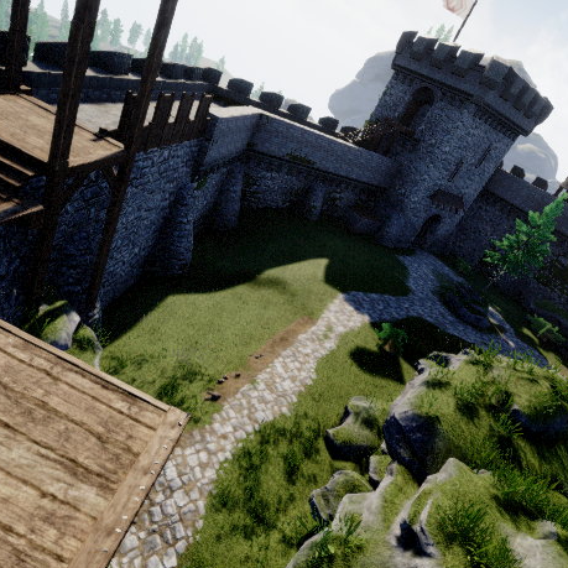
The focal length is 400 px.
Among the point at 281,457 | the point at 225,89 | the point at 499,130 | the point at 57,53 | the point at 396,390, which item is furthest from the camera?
the point at 499,130

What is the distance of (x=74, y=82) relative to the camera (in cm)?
780

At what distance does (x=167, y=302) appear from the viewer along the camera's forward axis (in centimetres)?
2003

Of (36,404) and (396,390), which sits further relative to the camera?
(396,390)

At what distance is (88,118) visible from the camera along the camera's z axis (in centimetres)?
1431

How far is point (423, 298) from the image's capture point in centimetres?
2922

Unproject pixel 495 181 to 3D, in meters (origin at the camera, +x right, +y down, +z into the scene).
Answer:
(23.54, -11.50, 43.42)

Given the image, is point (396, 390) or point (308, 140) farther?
point (308, 140)

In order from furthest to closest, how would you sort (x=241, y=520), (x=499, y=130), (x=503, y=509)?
(x=499, y=130), (x=241, y=520), (x=503, y=509)

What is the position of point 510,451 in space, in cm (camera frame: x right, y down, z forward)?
(583, 427, 1037)

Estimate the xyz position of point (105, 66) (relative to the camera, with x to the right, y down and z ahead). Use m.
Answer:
(-7.67, -9.40, 16.66)

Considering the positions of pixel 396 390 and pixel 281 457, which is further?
pixel 396 390

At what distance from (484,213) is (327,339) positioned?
34.5 meters

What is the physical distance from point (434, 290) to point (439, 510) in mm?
26412

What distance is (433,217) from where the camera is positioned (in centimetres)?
4110

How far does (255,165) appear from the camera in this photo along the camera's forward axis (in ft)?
96.2

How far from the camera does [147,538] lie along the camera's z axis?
32.3ft

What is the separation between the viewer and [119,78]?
1694 cm

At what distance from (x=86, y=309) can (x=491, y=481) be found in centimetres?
1317

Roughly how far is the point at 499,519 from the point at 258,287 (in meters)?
17.3

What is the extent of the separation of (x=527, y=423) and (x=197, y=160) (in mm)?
17791

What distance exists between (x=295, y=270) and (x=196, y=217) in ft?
24.3

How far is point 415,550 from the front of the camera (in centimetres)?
746
